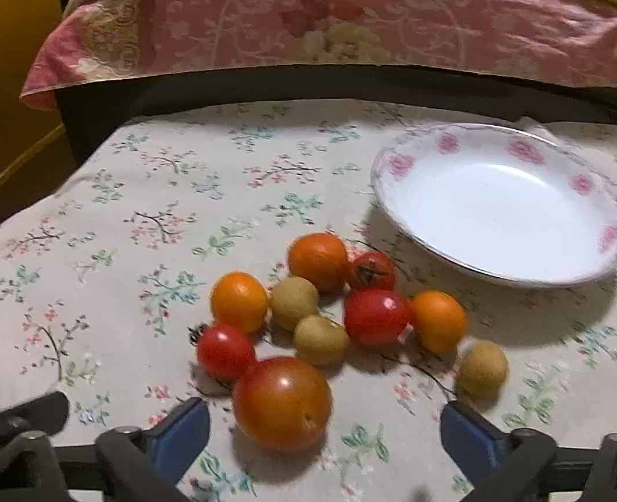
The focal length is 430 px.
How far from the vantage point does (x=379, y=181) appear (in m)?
0.275

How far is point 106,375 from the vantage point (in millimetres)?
214

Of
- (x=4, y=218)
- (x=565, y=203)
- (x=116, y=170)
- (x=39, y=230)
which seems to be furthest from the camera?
(x=4, y=218)

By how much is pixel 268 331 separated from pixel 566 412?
0.164m

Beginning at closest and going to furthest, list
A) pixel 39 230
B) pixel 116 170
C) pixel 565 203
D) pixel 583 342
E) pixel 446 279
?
1. pixel 583 342
2. pixel 446 279
3. pixel 565 203
4. pixel 39 230
5. pixel 116 170

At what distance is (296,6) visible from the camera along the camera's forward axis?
375 millimetres

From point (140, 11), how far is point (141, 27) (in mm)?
20

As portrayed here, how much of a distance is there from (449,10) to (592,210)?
228mm

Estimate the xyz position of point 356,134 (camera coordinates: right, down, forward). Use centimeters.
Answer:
(4.3, -10.7, 38.6)

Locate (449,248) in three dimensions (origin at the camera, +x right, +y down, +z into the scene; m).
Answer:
(0.087, -0.003, 0.261)

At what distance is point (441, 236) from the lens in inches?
10.58

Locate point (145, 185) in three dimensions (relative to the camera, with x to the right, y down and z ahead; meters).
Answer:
(-0.138, -0.058, 0.350)

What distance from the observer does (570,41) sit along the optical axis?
0.327 metres

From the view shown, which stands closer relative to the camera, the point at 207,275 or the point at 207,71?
the point at 207,275

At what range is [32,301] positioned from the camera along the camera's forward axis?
25.7 centimetres

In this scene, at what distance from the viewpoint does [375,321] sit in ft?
0.673

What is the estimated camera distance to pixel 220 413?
0.197 metres

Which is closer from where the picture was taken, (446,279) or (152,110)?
(446,279)

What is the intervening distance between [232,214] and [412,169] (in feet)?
0.445

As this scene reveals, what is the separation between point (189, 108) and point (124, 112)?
0.086m

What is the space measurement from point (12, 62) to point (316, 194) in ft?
2.586

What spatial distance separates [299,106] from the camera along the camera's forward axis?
1.404 feet

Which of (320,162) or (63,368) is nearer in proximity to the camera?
(63,368)
